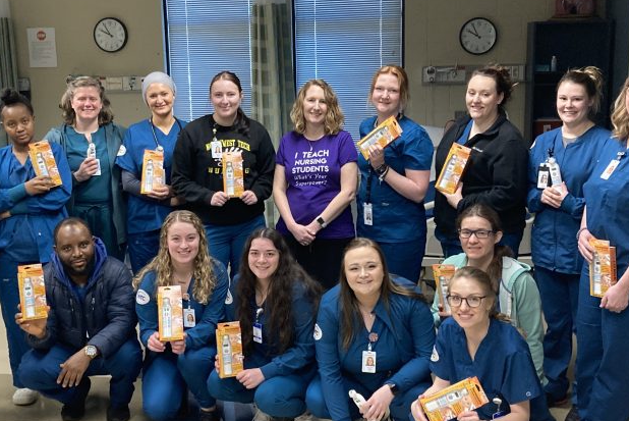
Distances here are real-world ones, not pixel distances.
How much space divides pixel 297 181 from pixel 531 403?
1.41 meters

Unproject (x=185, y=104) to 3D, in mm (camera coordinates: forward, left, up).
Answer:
(7323, 1229, 1008)

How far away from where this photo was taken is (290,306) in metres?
3.06

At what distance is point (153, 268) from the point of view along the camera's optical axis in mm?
3193

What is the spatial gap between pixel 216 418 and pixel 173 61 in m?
4.69

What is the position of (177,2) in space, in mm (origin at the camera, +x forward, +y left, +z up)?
(7097, 1264, 1914)

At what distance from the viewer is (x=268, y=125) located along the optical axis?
20.3 ft

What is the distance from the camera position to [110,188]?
364 cm

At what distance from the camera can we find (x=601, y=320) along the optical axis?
287 centimetres

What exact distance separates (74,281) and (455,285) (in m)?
1.61

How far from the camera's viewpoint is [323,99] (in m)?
3.43

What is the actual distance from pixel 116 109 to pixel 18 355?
13.2 ft

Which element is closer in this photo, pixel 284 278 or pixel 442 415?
pixel 442 415

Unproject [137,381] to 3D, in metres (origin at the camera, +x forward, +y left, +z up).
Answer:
(3.76, 0.87, -0.84)

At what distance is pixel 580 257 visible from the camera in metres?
3.10

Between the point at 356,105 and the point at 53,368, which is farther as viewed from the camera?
the point at 356,105

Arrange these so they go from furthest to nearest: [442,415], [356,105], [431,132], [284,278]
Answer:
[356,105] > [431,132] > [284,278] > [442,415]

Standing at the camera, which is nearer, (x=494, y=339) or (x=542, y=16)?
(x=494, y=339)

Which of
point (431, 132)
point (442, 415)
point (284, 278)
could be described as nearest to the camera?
point (442, 415)

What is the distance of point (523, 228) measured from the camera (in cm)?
332

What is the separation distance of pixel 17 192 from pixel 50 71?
4.25 metres

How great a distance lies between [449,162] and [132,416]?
1758mm

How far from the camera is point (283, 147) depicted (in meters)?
3.58
